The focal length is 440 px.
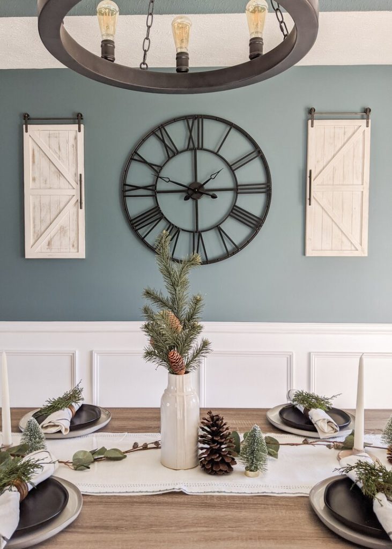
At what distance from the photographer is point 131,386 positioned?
8.88 ft

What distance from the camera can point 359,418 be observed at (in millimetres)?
1118

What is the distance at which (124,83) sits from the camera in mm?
1256

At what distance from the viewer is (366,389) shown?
106 inches

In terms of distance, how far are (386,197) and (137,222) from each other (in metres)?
1.54

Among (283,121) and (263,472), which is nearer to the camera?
(263,472)

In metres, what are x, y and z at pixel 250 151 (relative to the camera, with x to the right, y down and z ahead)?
(0.33, -0.76, 2.71)

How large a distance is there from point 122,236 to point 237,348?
997mm

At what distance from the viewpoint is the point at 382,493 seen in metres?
0.88

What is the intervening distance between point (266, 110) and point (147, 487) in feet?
7.61

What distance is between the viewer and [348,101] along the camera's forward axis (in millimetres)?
2691

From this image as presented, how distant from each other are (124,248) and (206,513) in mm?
1992

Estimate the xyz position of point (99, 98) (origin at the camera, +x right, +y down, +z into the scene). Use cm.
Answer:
(-59, -109, 272)

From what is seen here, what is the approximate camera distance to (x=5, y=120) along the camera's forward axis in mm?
2732

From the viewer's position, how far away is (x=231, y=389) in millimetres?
2719

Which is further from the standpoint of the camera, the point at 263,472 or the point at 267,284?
the point at 267,284

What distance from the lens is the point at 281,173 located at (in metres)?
2.72

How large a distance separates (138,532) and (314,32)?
1139 mm

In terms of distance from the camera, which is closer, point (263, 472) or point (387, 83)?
point (263, 472)

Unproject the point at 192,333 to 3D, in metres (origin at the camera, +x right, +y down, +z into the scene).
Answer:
(-0.01, 0.15, 1.15)

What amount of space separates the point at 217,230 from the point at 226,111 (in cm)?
74
